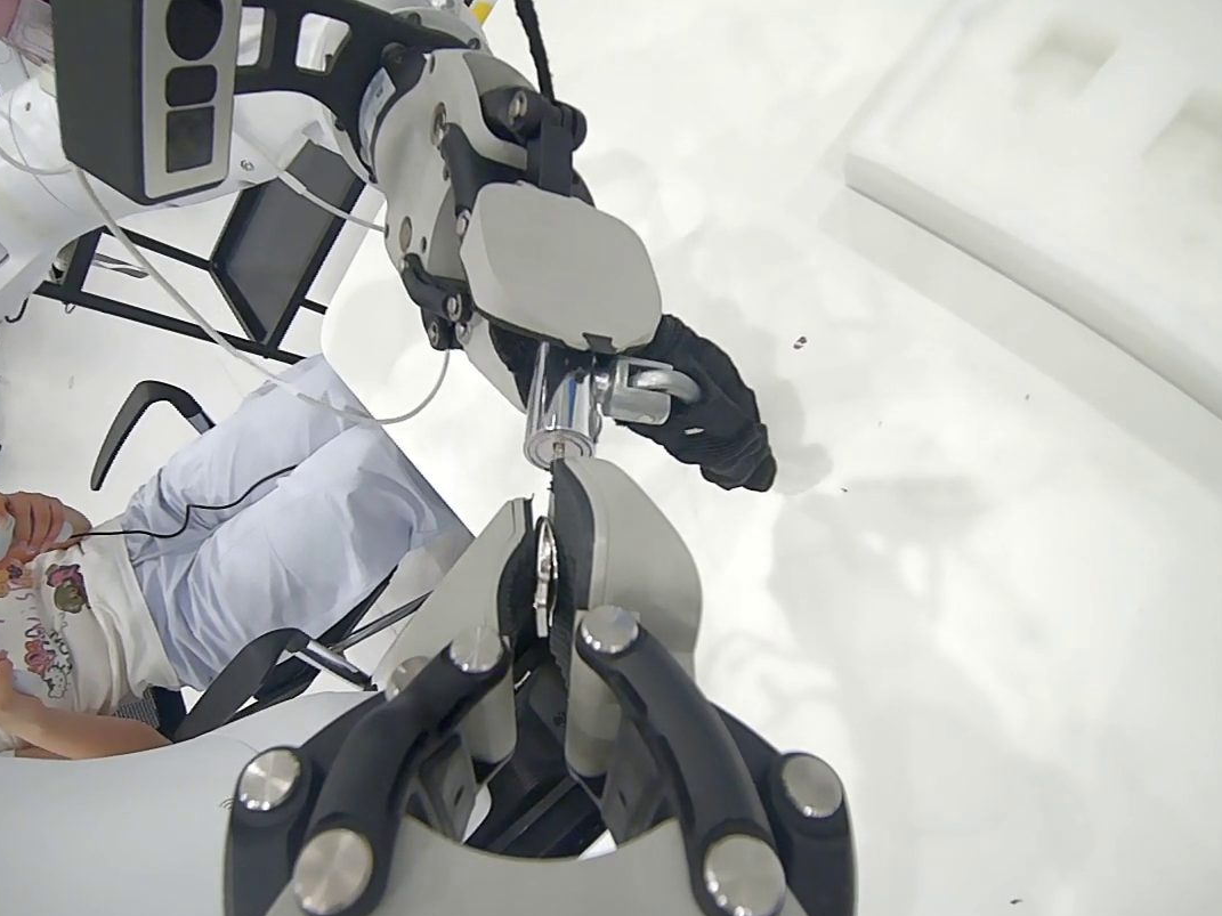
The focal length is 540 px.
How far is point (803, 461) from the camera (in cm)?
37.5
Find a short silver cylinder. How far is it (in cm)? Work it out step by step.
Position in the image: (565, 421)
Edge pixels: (529, 404), (599, 411)
Size in pixels = √((599 − 529)² + (411 − 404)²) = 70 px
Actual size ≈ 1.9 cm
Depth = focal length × actual size / size in pixels = 540 × 1.9 / 70 = 14.7 cm
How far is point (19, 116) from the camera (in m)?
0.24
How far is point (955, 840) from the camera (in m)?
0.31
